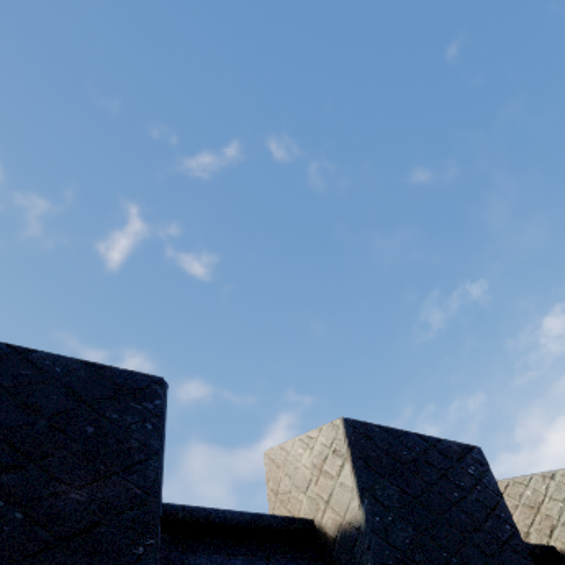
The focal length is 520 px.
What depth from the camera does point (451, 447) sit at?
3771mm

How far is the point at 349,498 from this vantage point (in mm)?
3099

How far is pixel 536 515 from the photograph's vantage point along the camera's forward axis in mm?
4510

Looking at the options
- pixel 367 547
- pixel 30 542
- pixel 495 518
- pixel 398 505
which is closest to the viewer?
pixel 30 542

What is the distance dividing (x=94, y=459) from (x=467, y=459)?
2677mm

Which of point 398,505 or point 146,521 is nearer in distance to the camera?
point 146,521

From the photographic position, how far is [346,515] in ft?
10.1

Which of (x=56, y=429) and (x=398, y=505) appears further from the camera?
(x=398, y=505)

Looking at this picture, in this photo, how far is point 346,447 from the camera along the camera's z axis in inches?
131

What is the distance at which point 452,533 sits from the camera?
3098 mm

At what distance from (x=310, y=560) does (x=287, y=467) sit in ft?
3.16

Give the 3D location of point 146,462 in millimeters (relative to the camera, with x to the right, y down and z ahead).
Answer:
(-672, 927, 2604)

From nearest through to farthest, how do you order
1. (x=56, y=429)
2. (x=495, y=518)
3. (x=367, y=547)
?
(x=56, y=429) < (x=367, y=547) < (x=495, y=518)

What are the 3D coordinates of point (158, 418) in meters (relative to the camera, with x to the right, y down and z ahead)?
(-0.66, 0.77, 2.85)

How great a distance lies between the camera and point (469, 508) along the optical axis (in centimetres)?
334

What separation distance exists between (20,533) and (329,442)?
1992mm

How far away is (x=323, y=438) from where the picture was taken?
364 centimetres

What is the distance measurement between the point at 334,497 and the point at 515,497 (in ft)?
8.57

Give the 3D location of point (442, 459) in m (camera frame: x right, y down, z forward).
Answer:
(1.19, 1.33, 3.62)

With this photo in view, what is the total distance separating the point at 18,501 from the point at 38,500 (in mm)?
73

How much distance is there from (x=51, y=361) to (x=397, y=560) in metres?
2.19

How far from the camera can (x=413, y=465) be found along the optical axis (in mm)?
3430

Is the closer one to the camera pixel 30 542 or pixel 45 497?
pixel 30 542
